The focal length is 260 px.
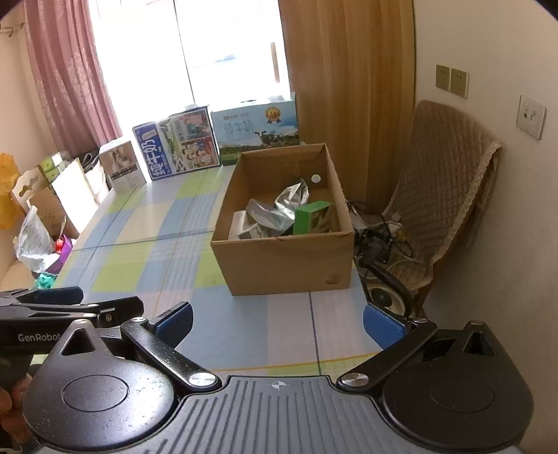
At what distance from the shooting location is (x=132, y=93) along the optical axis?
4.714 ft

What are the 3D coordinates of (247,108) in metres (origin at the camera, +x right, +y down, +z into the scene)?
(-0.090, -0.399, 0.715)

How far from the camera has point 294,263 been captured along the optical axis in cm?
39.1

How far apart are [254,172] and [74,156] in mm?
1899

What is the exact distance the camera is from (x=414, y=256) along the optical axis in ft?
2.810

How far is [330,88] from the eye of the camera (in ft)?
2.602

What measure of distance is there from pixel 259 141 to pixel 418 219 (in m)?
0.614

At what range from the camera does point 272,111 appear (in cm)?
71.5

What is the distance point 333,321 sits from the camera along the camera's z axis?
0.391 metres

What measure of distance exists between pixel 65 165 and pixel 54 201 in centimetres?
35.7

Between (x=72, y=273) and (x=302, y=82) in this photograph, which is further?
(x=302, y=82)

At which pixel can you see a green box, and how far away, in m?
[311,217], 0.453 m

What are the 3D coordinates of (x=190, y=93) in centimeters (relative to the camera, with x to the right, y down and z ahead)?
(-62.5, -105.8, 158.2)

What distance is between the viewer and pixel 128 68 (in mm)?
1309

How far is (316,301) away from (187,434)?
0.399 meters

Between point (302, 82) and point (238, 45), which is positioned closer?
point (302, 82)

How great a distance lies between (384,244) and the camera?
829 mm

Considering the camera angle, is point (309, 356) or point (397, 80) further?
point (397, 80)
